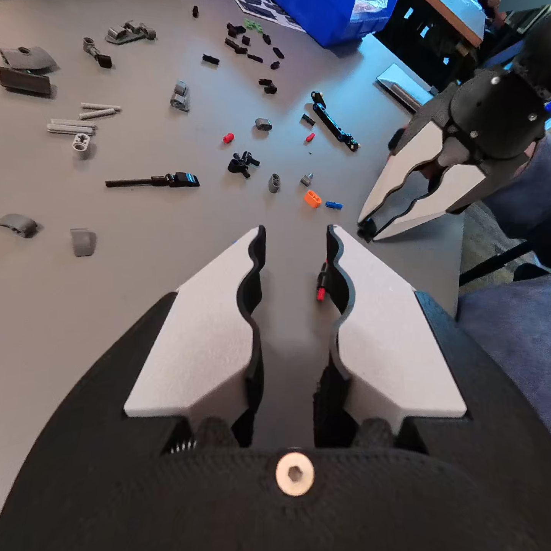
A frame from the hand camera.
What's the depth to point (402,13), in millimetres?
1334mm.
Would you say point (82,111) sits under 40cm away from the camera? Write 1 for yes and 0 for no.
1
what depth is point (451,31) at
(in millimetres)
1286mm.
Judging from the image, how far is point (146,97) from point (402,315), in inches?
10.3in.
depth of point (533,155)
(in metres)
0.296m.
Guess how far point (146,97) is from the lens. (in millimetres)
247mm.
